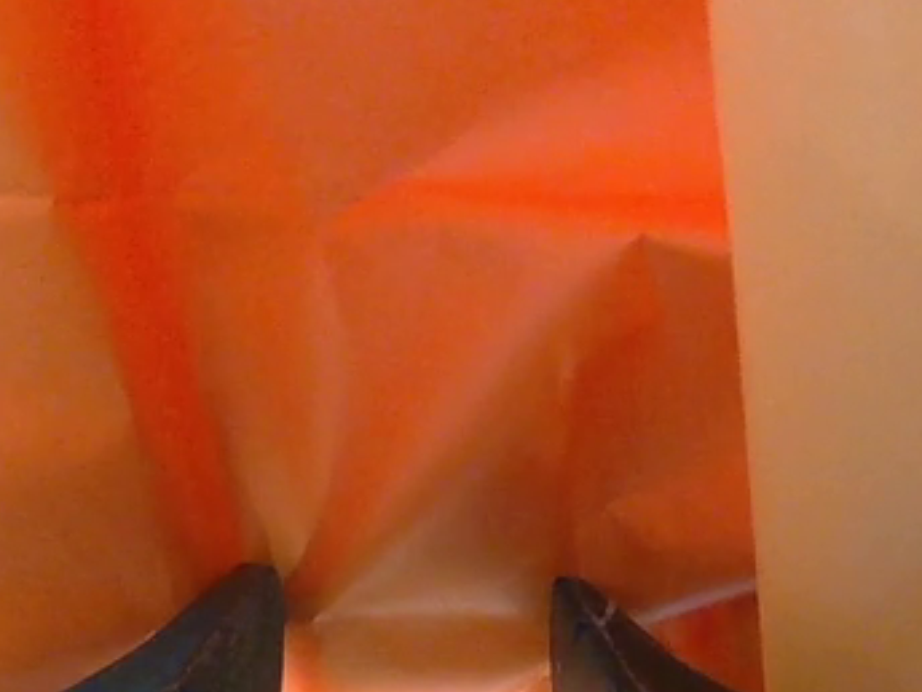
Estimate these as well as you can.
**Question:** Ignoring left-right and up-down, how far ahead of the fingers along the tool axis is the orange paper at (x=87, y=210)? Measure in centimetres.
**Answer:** Close to 1.7 cm.

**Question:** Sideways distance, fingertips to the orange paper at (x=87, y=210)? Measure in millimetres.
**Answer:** It's 38 mm to the left.

